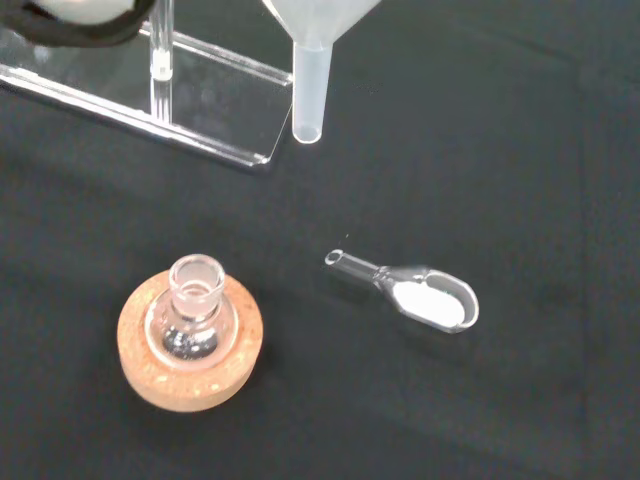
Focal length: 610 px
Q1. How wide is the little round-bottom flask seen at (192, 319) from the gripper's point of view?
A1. Close to 4.8 centimeters.

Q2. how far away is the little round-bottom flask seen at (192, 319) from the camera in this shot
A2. The depth is 30.9 centimeters.

